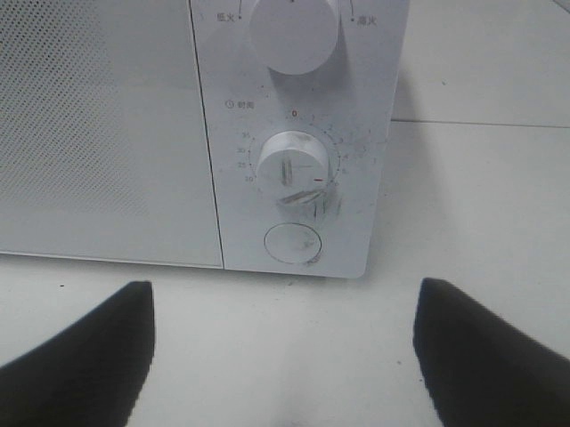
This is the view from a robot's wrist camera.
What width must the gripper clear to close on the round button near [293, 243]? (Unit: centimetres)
About 3.5cm, judging by the image.

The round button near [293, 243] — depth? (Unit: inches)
10.9in from the camera.

